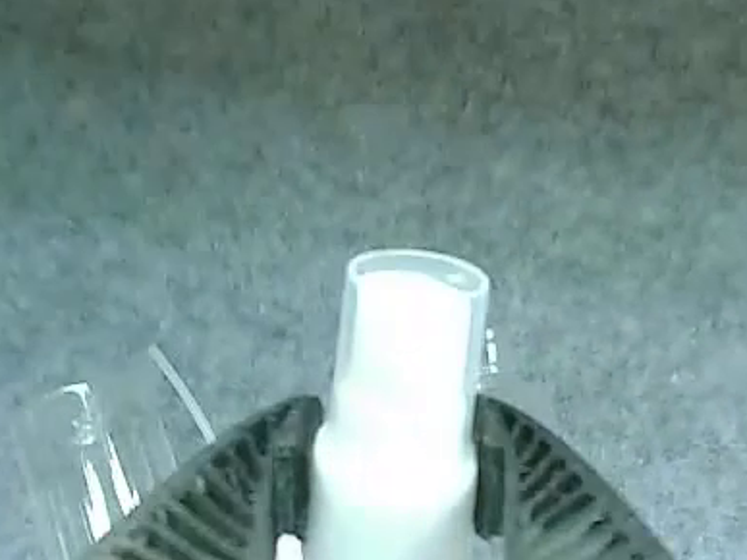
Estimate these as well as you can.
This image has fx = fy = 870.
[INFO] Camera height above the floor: 289 millimetres
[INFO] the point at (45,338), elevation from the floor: 0 millimetres
